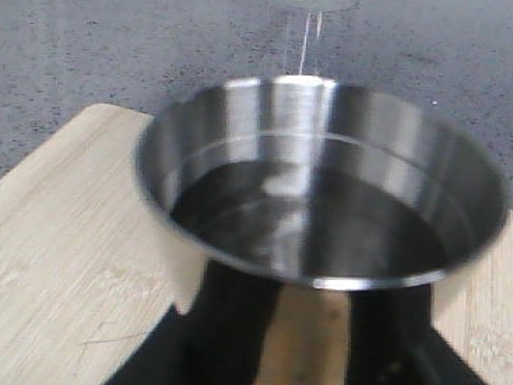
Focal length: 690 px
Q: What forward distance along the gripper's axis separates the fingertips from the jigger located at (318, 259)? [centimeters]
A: 0.5 centimeters
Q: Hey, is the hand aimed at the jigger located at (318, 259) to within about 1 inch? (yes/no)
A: Yes
